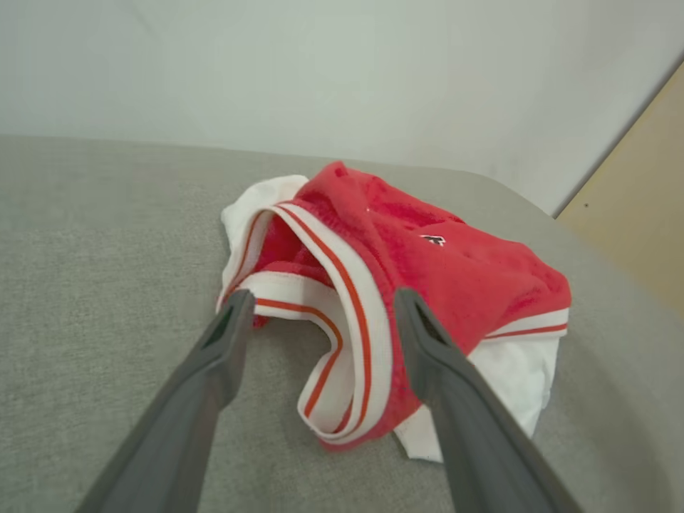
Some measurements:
Distance (pixel (40, 45), pixel (229, 467)) (centimeters): 51
straight-line distance pixel (314, 374) to pixel (73, 26) (centimeters): 49
Euclidean pixel (254, 263)–pixel (54, 491) (centimeters): 12
pixel (254, 263) camera range (centimeters): 18
pixel (54, 491) camera depth (centimeters): 11
depth of pixel (235, 439) (centimeters): 15
pixel (73, 26) z distance from camera (centimeters): 37
depth at pixel (40, 45) (centimeters): 36
